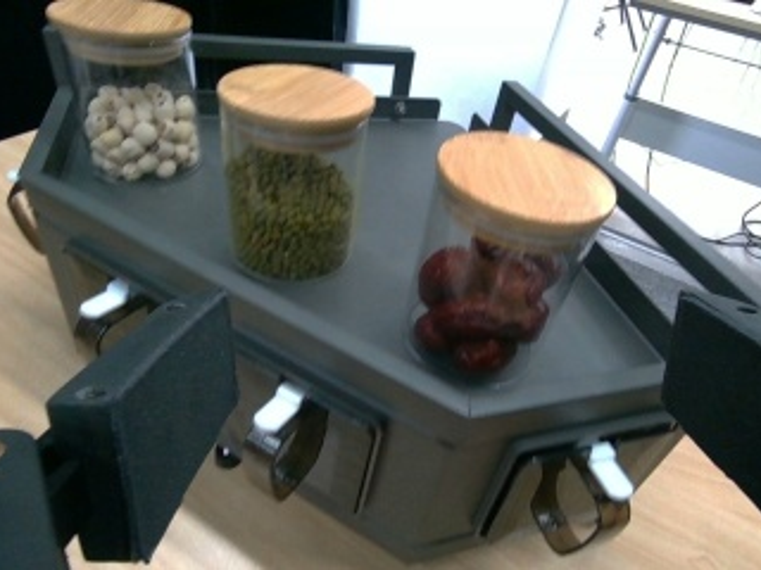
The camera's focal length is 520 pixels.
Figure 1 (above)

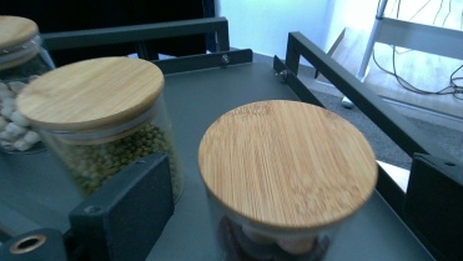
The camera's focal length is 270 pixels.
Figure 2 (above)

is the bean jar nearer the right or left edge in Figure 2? Left.
